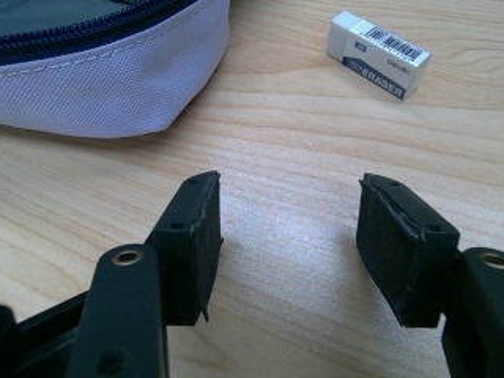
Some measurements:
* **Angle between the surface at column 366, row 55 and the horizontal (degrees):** 89
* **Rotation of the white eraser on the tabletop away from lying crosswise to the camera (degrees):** 47
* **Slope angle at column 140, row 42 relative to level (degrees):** 73
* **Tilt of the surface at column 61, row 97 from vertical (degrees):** 6
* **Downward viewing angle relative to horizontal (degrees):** 59
